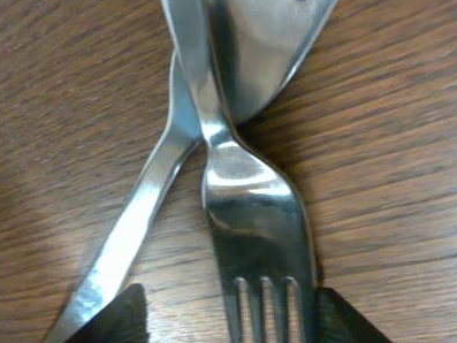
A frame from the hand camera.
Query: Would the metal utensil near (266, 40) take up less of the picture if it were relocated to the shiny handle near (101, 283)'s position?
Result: Yes.
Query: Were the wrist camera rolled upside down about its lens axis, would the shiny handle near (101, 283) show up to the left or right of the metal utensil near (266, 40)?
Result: Right.
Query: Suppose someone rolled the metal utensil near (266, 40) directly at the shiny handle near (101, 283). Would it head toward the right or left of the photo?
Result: Left.
